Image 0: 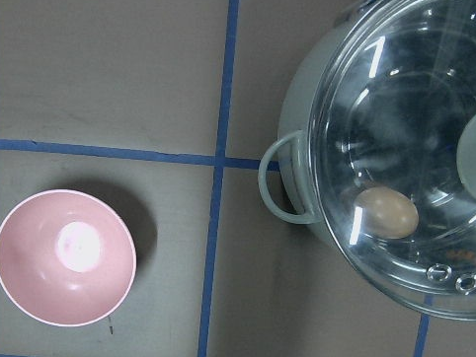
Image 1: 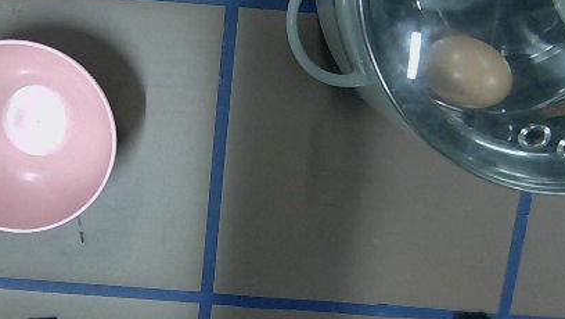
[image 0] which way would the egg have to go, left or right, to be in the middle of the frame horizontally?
left

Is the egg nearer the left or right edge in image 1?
right

